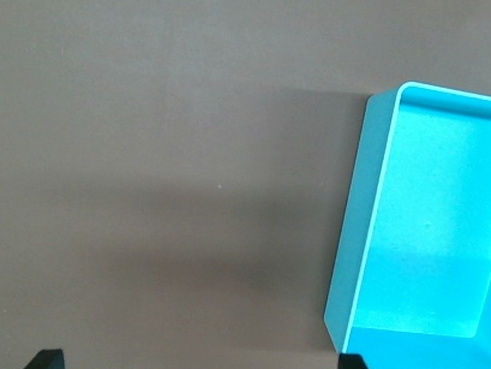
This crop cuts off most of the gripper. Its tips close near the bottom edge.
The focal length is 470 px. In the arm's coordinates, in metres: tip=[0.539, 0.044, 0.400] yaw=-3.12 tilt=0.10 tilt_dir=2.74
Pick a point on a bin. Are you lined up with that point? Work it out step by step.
Bin: at (351, 231)
Going straight down, the gripper lands at: (193, 193)
Error right in the picture ≈ 0.184 m
Error up in the picture ≈ -0.045 m
Picture right, in the arm's axes = (cos(yaw), sin(yaw)) = (cos(-3.12), sin(-3.12)) = (-1.000, -0.022)
Picture up, in the arm's axes = (-sin(yaw), cos(yaw)) = (0.022, -1.000)
Move = error right * picture right + error up * picture up = 0.184 * (-1.000, -0.022) + (-0.045) * (0.022, -1.000) = (-0.185, 0.041) m
New position = tip + move = (0.539, 0.044) + (-0.185, 0.041) = (0.354, 0.085) m
Length of the move = sqrt((-0.185)^2 + 0.041^2) = 0.189 m
Lined up (within 0.02 m)? 0.189 >= 0.02, so no
